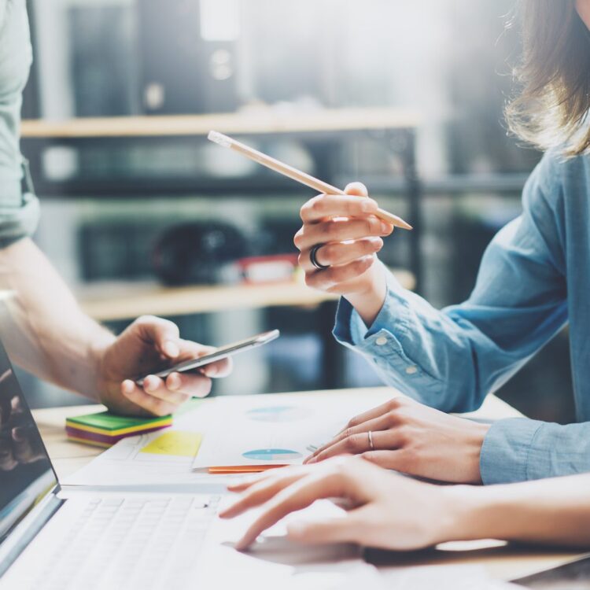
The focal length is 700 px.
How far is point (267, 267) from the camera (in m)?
1.887
